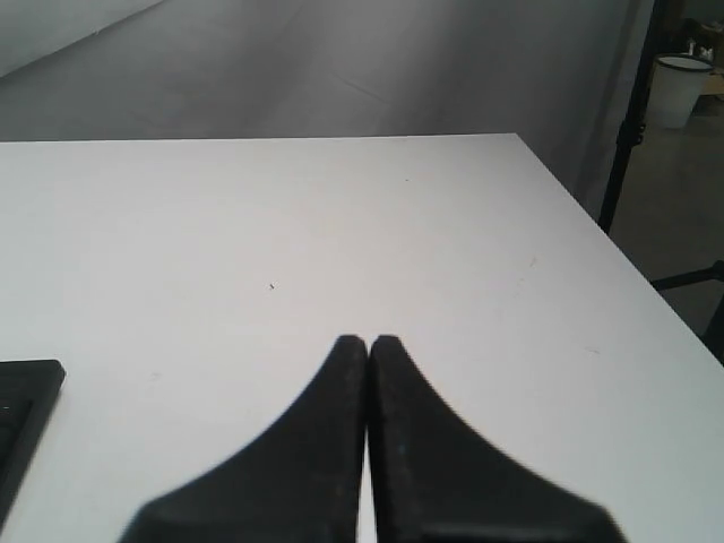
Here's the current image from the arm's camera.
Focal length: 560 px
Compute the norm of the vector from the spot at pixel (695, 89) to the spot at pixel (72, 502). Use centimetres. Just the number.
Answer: 302.9
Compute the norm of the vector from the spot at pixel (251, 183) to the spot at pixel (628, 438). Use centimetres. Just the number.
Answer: 38.7
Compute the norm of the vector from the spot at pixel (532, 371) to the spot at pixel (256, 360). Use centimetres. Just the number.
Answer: 17.1
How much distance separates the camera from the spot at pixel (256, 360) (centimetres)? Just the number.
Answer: 34.8
